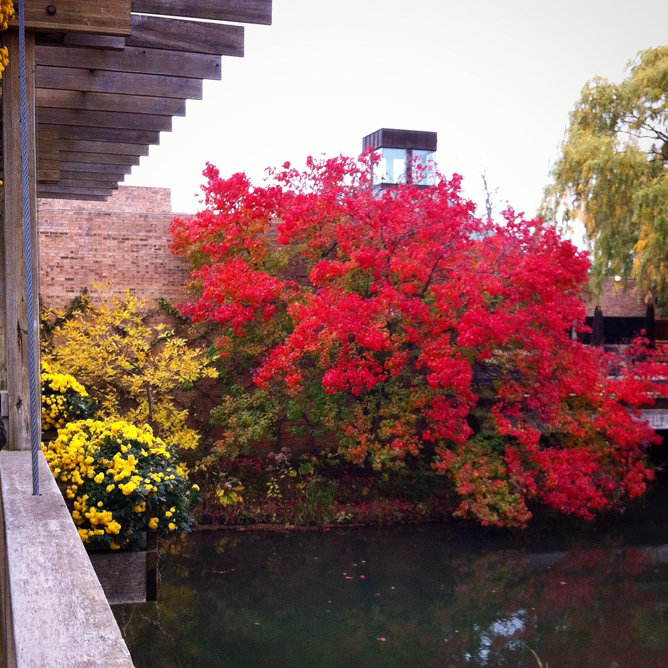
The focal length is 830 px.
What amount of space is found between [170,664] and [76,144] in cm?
478

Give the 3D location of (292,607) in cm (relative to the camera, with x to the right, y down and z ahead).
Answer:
(-46, 302, 915)

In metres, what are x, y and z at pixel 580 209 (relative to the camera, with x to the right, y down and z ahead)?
(4.85, -2.46, 16.31)

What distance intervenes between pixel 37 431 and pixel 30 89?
1.55 meters

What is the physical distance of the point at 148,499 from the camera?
5.02m

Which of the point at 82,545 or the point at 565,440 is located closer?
the point at 82,545

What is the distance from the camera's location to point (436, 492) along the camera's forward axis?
12.8 metres

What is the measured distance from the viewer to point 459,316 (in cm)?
1159

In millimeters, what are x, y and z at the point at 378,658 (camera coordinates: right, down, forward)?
(430, 3168, 8078)

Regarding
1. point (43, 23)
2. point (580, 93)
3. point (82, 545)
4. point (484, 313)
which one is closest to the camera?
point (82, 545)

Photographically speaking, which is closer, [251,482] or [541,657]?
[541,657]

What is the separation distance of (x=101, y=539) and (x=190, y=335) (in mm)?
8281

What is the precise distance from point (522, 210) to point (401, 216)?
69.0 inches

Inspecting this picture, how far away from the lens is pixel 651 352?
1245 centimetres

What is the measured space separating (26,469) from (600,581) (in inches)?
342

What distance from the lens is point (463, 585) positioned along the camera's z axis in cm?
998

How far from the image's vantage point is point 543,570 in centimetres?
1063

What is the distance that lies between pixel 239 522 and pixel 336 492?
160cm

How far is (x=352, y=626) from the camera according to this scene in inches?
345

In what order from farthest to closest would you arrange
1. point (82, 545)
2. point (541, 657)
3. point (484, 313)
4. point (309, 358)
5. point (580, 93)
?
1. point (580, 93)
2. point (309, 358)
3. point (484, 313)
4. point (541, 657)
5. point (82, 545)

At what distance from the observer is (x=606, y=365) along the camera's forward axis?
12.7m

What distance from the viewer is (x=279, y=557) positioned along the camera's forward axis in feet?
35.0

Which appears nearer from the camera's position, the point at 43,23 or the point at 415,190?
the point at 43,23
